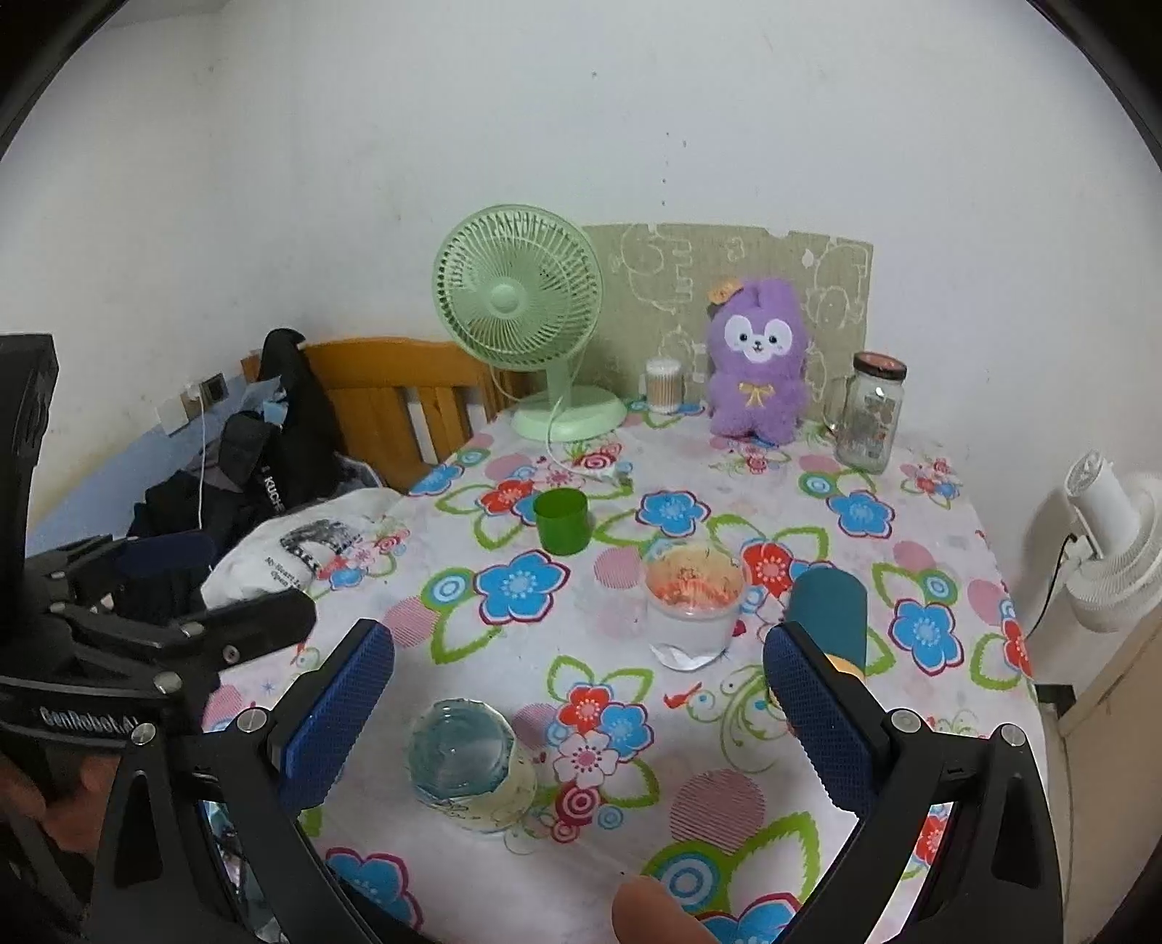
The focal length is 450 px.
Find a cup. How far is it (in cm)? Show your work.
Location: (563, 509)
Edges: (557, 489), (568, 555)
Apparent size = √((568 − 557)² + (555 − 489)²) = 67 px
Physical size ≈ 6.5 cm
Depth = focal length × physical size ÷ apparent size = 450 × 6.5 ÷ 67 = 43.7 cm
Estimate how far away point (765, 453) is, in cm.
54.4
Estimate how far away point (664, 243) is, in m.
0.565
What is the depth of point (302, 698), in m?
0.071
